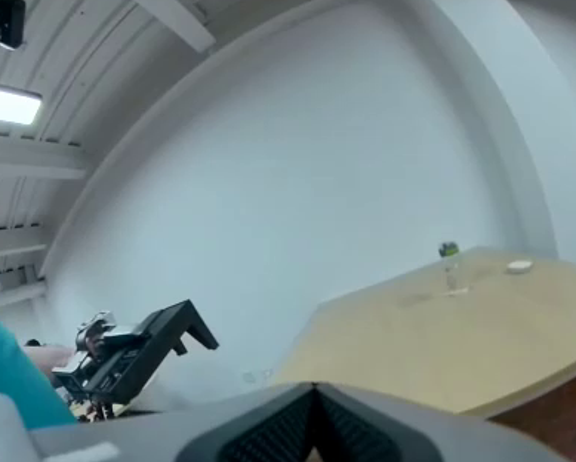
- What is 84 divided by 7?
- It is 12.
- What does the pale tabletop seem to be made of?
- The tabletop seems to be made of wood or a wood-like board.
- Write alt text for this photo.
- A tilted wide-angle view of a white-walled room with a pale table and black mechanical equipment.
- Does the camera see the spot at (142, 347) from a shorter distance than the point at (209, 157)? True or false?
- True
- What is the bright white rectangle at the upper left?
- It is a ceiling light.
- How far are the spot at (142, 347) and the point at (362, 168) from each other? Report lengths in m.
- 1.17 m
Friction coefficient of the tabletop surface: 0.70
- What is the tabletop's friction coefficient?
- The tabletop's friction coefficient is 0.70.
